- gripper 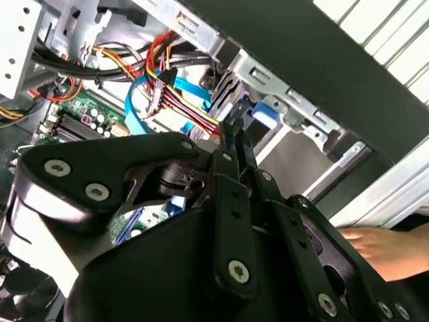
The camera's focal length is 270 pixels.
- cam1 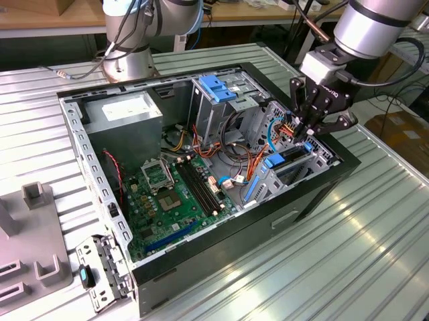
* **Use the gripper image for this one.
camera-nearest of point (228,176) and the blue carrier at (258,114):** Point (228,176).
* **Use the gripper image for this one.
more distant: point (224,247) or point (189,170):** Point (189,170).
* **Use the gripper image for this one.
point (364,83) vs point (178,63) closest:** Point (364,83).
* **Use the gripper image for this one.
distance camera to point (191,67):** 11.7 inches.
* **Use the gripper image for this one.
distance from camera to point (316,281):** 2.8 inches.
